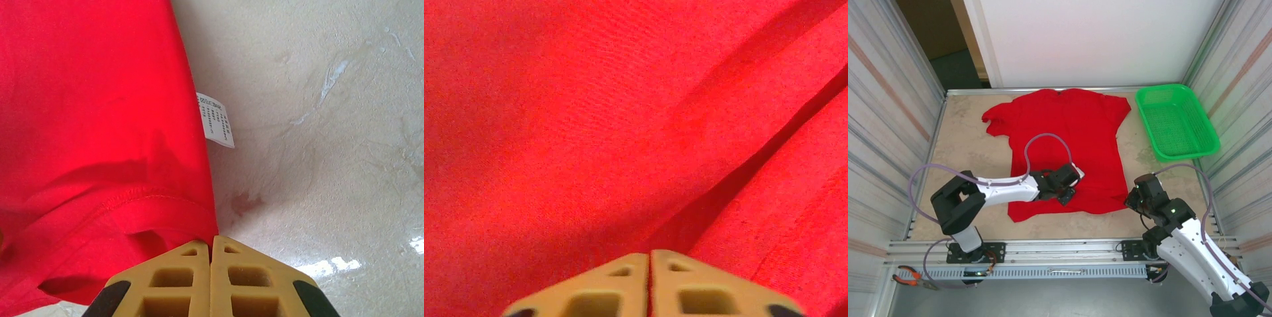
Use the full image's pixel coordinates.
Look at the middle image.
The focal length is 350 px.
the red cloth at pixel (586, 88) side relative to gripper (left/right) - left
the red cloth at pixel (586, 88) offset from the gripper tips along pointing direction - 2.0 in
